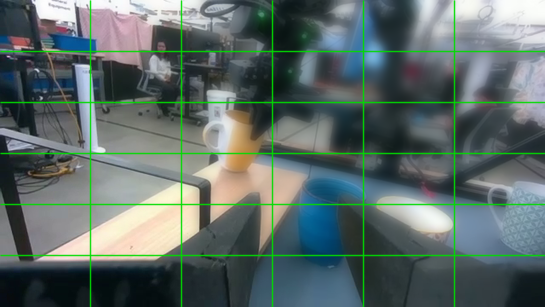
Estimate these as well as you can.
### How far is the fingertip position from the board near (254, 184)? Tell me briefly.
Measured at the fingertips, my distance to the board near (254, 184) is 0.389 m.

